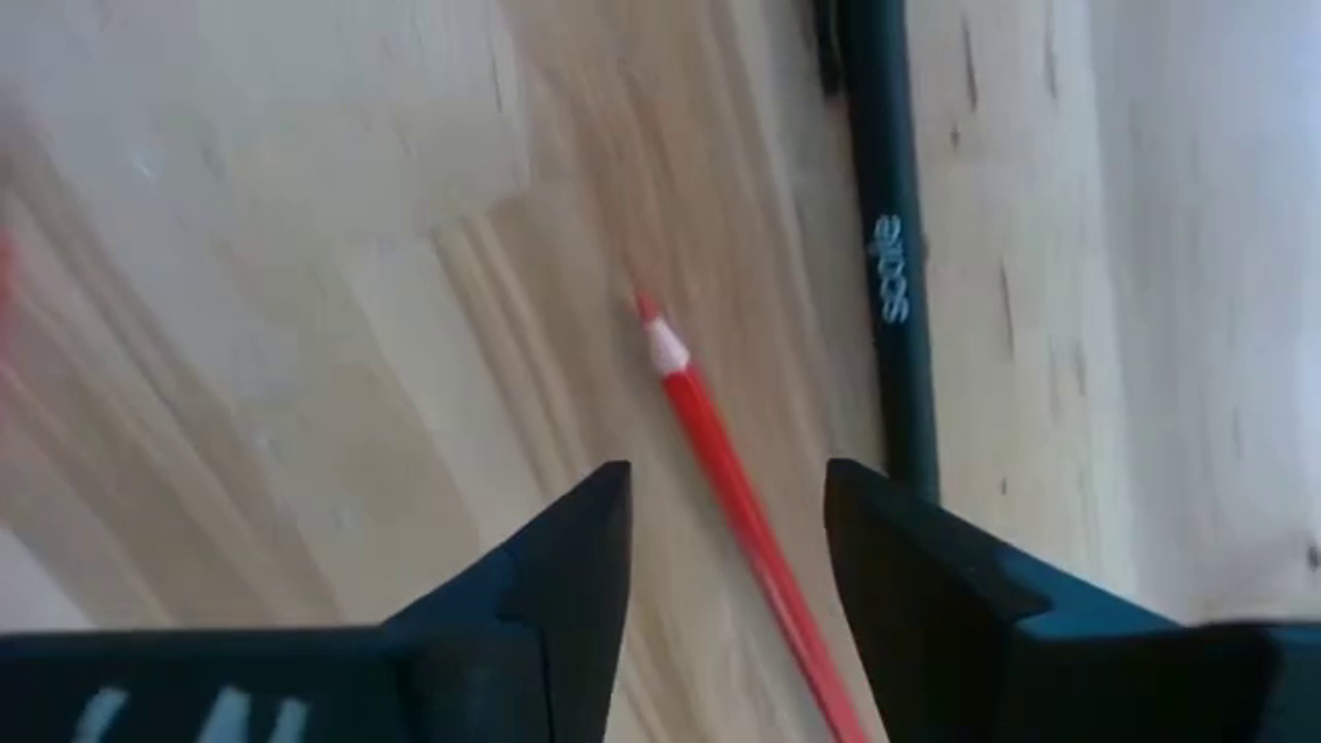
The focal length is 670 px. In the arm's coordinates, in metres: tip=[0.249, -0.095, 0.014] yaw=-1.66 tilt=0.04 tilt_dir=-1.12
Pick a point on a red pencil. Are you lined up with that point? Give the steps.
Red pencil: at (690, 401)
Going straight down, the gripper lands at: (723, 424)
Gap right in the image ≈ -0.007 m
Gap up in the image ≈ 0.004 m
Image right, in the arm's axes = (cos(yaw), sin(yaw)) = (cos(-1.66), sin(-1.66)) = (-0.089, -0.996)
Image up, in the arm's axes = (-sin(yaw), cos(yaw)) = (0.996, -0.089)
Move = gap right · image right + gap up · image up = -0.007 · (-0.089, -0.996) + 0.004 · (0.996, -0.089) = (0.005, 0.007) m
Target = tip + move = (0.249, -0.095) + (0.005, 0.007) = (0.254, -0.088) m
Length of the move = √(0.005² + 0.007²) = 0.009 m
Lined up (within 0.02 m)? 0.009 < 0.02, so yes
